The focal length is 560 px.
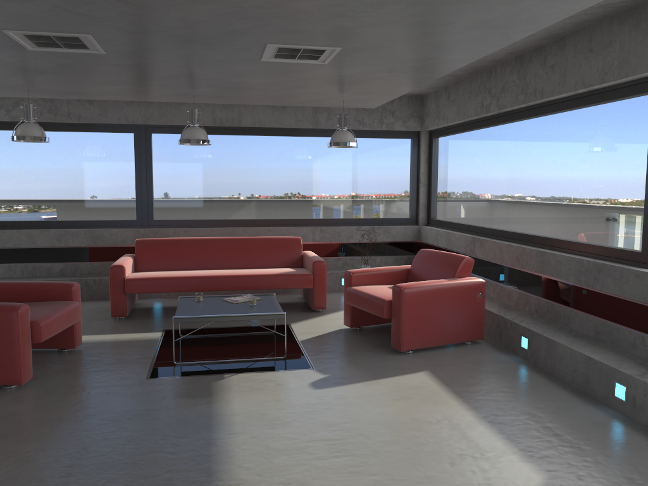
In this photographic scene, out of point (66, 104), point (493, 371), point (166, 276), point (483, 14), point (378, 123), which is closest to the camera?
point (483, 14)

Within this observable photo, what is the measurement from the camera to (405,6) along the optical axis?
10.6ft

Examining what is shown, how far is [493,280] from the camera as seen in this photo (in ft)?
21.7

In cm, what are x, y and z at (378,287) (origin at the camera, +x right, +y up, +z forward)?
(59, -48, 602)

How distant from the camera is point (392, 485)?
9.94 feet

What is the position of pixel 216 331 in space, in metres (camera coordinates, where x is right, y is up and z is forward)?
(-1.19, -0.97, 6.19)

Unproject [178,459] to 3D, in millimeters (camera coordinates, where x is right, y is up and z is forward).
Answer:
(-856, -1273, 3306)

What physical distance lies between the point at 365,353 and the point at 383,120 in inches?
175

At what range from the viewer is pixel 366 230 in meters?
8.79

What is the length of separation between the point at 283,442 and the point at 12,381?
233 cm

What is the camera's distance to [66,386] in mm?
4482

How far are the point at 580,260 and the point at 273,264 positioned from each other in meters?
3.98

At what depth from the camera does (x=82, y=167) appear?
8041mm

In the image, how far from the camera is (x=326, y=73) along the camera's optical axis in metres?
5.23

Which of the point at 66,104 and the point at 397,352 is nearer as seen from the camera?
the point at 397,352

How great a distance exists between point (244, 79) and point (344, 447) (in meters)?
3.65

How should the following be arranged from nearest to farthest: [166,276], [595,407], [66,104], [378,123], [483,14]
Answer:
[483,14] < [595,407] < [166,276] < [66,104] < [378,123]

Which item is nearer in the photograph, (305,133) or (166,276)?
(166,276)

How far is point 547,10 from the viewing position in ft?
10.9

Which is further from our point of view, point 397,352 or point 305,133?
point 305,133

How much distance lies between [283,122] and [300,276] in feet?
8.74

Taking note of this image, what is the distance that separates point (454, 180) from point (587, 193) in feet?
9.78

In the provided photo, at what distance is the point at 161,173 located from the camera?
8.25m
